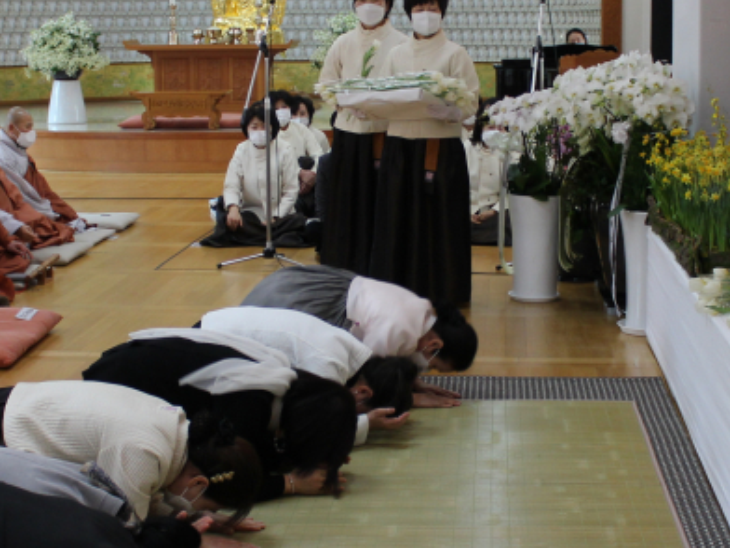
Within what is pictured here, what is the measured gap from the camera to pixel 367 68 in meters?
6.20

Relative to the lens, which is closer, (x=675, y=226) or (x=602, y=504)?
(x=602, y=504)

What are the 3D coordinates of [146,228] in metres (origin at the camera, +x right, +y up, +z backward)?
(-1.42, 0.29, -9.13)

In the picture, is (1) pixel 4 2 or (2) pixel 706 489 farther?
(1) pixel 4 2

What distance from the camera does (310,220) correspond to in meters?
8.20

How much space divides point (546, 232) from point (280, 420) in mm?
2882

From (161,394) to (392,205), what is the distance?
2.65 metres

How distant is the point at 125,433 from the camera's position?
9.58 feet

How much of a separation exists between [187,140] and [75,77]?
2215 mm

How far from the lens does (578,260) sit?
22.5 ft

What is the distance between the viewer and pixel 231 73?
41.1ft

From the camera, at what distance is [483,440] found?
4324 millimetres

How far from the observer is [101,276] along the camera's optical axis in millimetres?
7374

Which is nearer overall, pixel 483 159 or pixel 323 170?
pixel 323 170

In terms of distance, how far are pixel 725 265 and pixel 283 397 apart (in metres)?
1.50

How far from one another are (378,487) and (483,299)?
9.11 feet

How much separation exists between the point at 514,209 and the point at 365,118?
845 millimetres

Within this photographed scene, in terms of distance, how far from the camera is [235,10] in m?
14.3

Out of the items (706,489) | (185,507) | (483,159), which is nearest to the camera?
(185,507)

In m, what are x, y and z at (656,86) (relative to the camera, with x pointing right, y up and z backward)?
(1.20, 0.77, -5.81)

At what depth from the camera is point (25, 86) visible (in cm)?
1535

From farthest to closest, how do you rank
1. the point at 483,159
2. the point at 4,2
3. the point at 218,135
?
the point at 4,2, the point at 218,135, the point at 483,159

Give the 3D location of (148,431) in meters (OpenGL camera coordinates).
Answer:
(-0.45, -0.33, -2.94)
